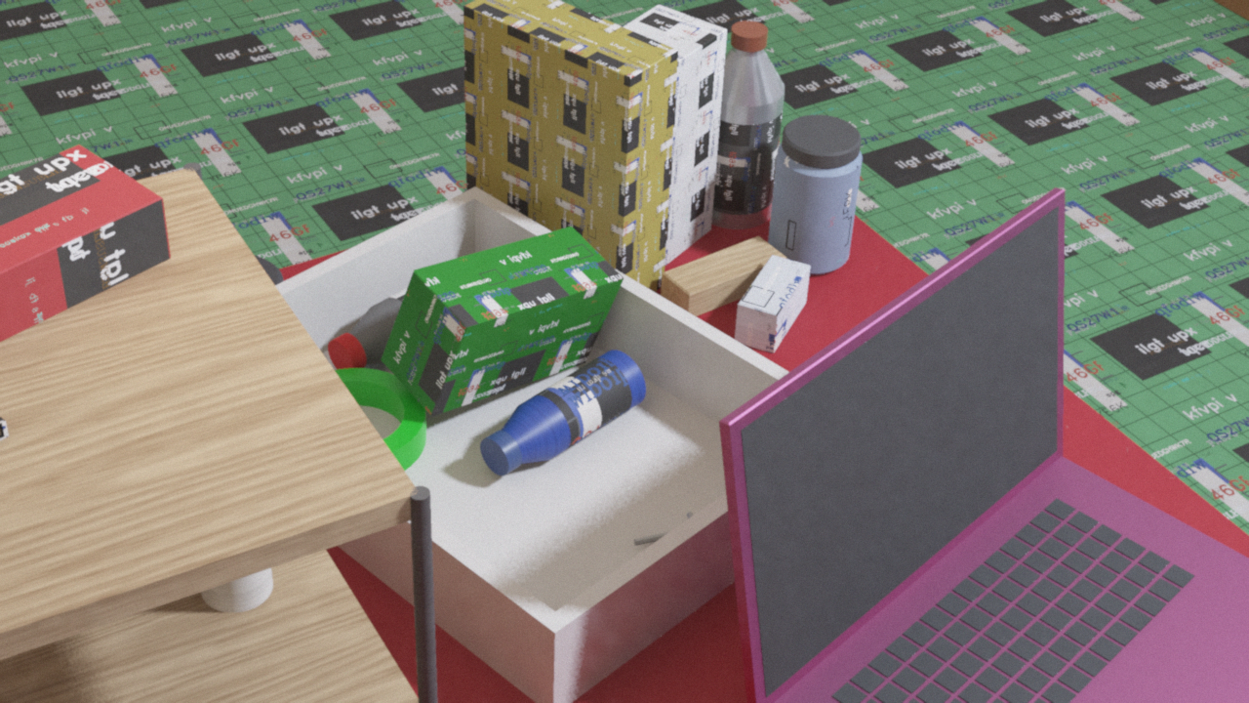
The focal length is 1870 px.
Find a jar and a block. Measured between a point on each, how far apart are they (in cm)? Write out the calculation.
Jar: pixel (816, 191), depth ≈ 151.0 cm
Block: pixel (716, 276), depth ≈ 151.5 cm
Gap in the image plane ≈ 10.6 cm
Depth gap = 151.5 - 151.0 = 0.5 cm
Straight-line distance = √(gap in the image plane² + depth gap²) = √(10.6² + 0.5²) = 10.6 cm
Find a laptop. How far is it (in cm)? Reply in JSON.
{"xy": [963, 516], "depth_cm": 129.0}
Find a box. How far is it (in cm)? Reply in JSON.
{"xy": [573, 125], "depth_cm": 143.8}
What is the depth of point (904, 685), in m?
1.189
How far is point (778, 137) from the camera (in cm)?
158.5
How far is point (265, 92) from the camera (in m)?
3.631
